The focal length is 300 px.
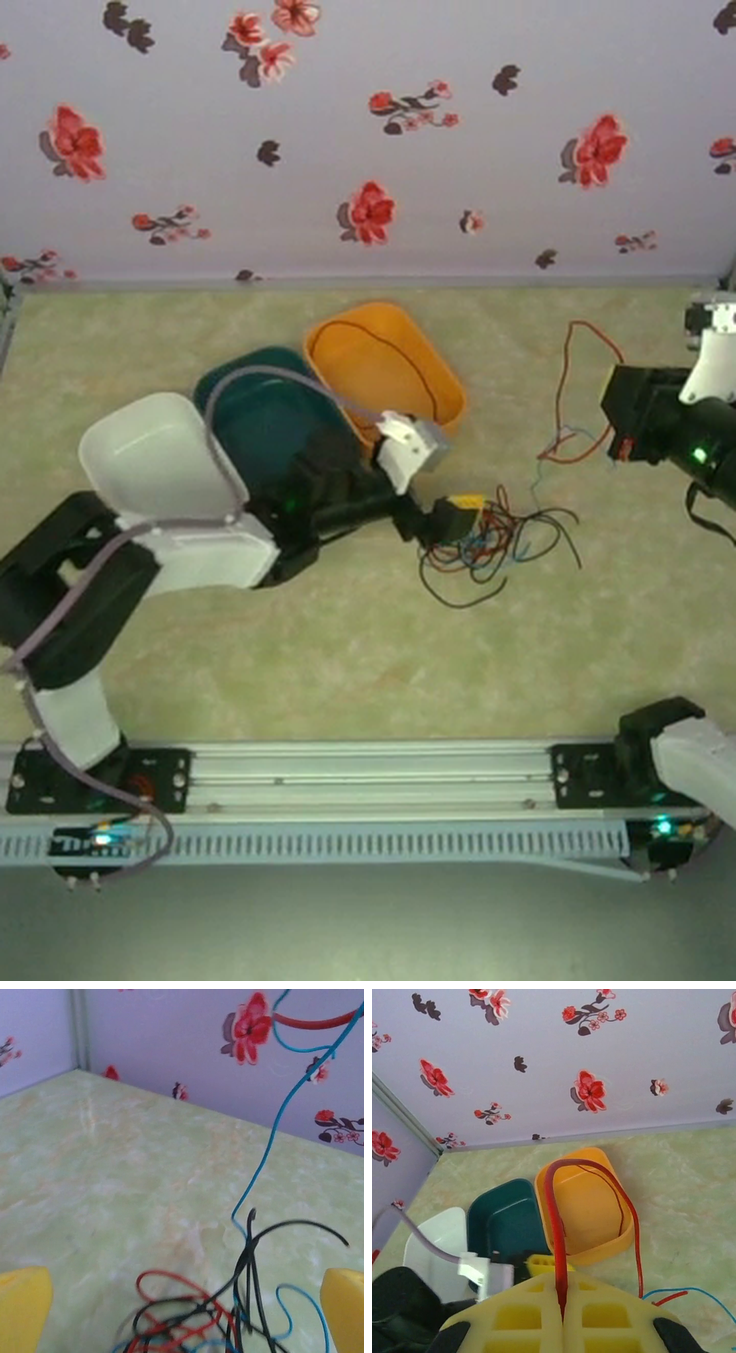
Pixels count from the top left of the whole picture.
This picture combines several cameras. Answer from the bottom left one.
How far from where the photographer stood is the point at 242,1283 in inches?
10.92

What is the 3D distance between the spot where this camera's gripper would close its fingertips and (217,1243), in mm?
224

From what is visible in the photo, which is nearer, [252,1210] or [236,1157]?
[252,1210]

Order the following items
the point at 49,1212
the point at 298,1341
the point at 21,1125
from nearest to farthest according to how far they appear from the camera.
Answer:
the point at 298,1341, the point at 49,1212, the point at 21,1125

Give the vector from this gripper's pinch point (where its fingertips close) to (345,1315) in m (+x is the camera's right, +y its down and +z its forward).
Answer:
(0.044, 0.010, -0.014)

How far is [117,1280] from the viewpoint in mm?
265

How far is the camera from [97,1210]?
328 mm

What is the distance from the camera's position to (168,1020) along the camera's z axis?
22.49 inches

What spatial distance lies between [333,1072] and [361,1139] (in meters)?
0.136

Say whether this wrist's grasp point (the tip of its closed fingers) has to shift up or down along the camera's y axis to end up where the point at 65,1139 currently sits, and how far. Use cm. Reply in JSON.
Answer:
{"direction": "up", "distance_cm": 7.5}

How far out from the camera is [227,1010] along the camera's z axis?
52.0 centimetres

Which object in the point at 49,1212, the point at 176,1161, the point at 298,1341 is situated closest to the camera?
the point at 298,1341

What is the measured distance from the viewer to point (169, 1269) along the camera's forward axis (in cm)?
28.0

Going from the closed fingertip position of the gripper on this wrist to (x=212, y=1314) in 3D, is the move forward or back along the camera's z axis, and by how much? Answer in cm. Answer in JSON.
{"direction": "forward", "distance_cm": 15.3}

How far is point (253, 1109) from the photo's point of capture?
0.591 m

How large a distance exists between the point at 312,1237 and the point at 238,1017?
1.290 ft

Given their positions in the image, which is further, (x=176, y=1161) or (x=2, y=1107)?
(x=2, y=1107)

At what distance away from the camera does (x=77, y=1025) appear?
62.7 cm

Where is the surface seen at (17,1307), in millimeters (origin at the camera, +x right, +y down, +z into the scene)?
(-43, 35, 77)

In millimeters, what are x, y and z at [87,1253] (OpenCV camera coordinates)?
(-91, 79, 284)

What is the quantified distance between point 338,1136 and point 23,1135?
0.532 m

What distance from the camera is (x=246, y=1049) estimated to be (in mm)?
540

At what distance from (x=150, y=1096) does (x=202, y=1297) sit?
1.339 feet

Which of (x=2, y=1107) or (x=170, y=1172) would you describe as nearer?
(x=170, y=1172)

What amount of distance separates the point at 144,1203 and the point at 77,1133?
0.176 meters

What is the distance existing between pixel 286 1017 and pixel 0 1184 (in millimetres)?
490

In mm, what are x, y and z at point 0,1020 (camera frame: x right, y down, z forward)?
(-305, -254, 498)
